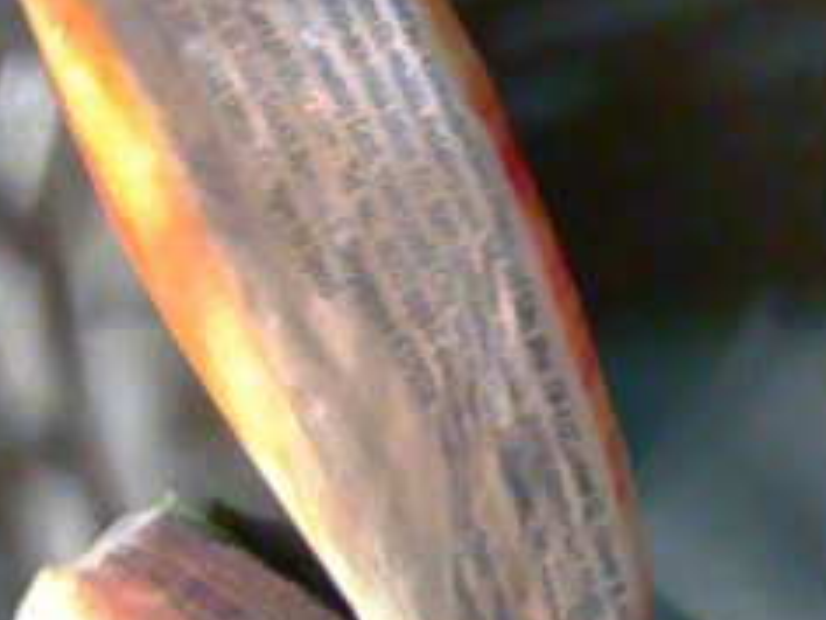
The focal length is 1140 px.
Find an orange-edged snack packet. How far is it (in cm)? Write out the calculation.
Location: (281, 106)
Edges: (197, 365), (536, 205)
Span in pixels = √((536 − 197)² + (365 − 205)²) = 375 px
Actual span ≈ 2.6 cm
Depth = focal length × actual span / span in pixels = 1140 × 2.6 / 375 = 7.9 cm
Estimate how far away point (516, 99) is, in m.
0.118
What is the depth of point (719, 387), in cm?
11.8
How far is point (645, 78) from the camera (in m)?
0.113
